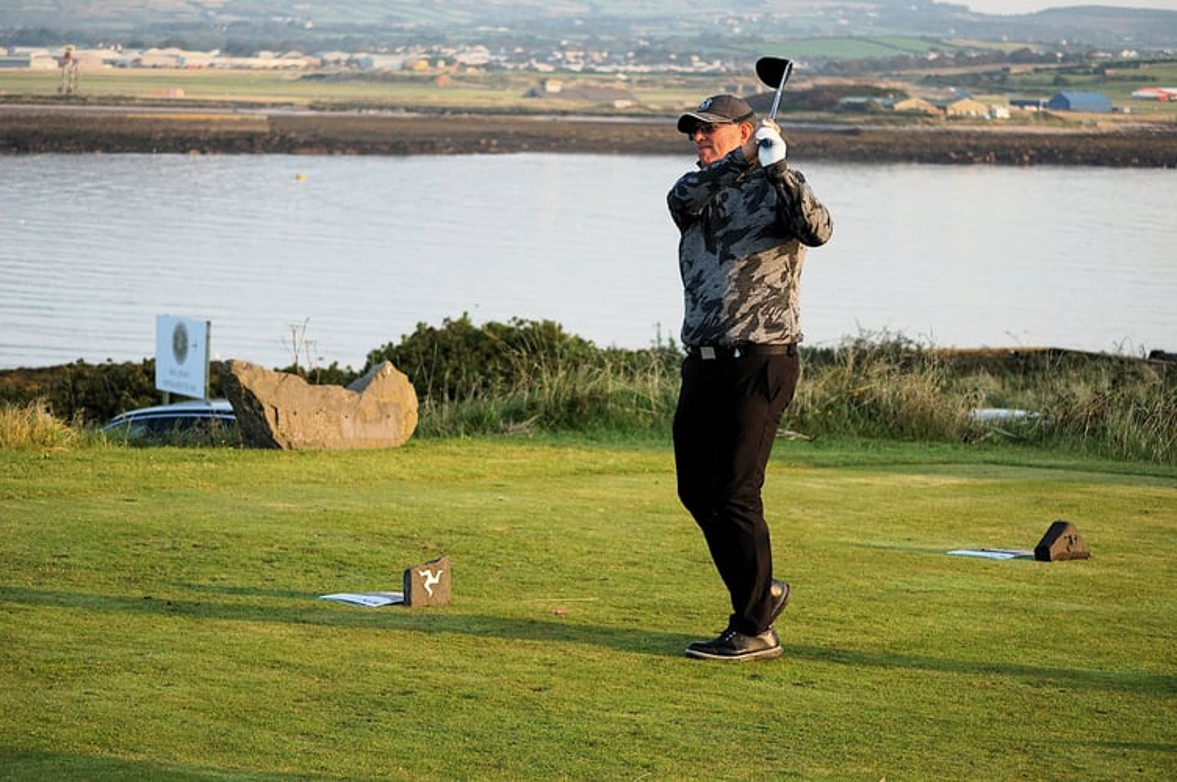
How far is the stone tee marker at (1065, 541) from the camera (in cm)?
1124.2
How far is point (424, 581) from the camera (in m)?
9.20
